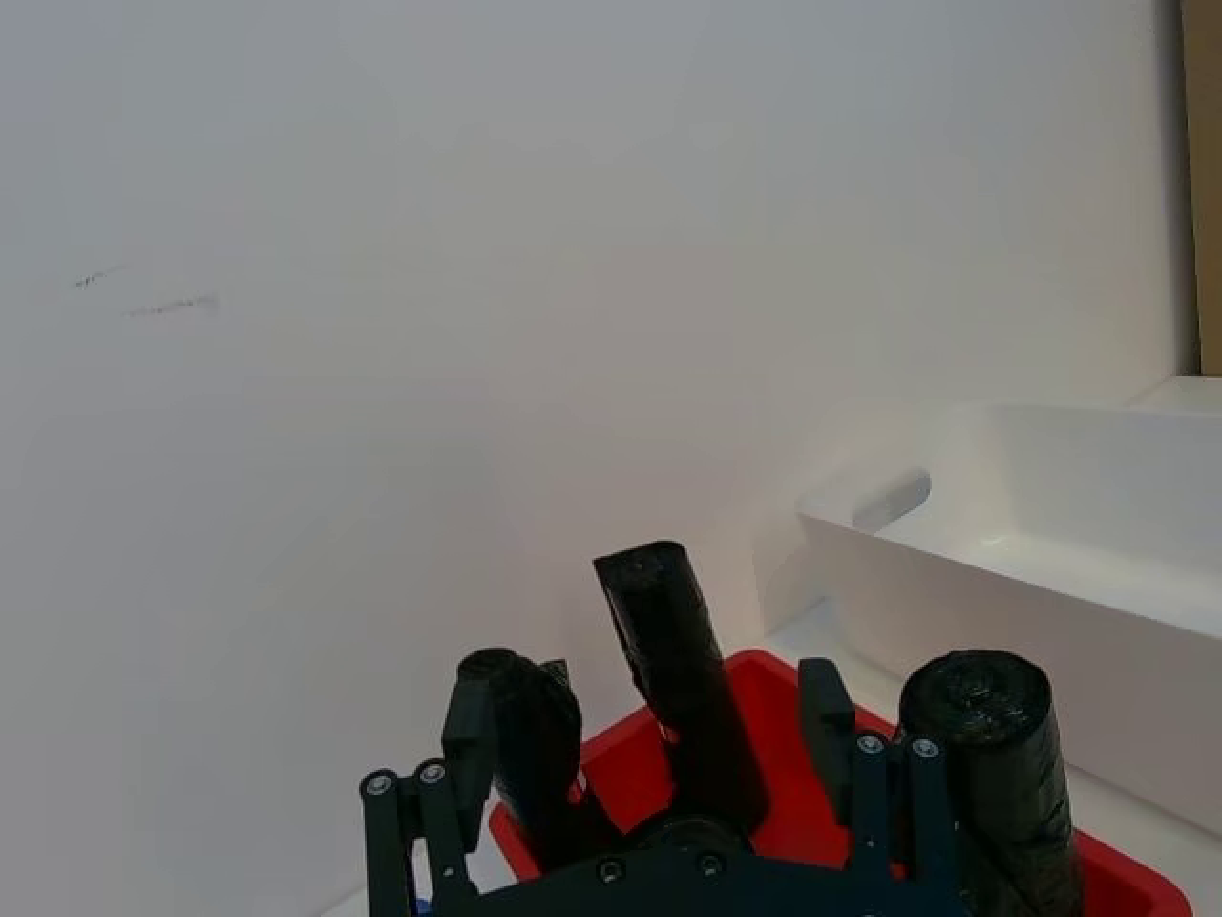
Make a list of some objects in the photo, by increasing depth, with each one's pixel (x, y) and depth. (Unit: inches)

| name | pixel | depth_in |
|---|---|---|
| black wrapped cylinder | [991, 713] | 8.4 |
| black wrapped cylinder | [539, 780] | 13.4 |
| black wrapped cylinder | [659, 612] | 14.4 |
| red plastic tray | [625, 765] | 16.0 |
| white plastic bin | [1085, 545] | 21.0 |

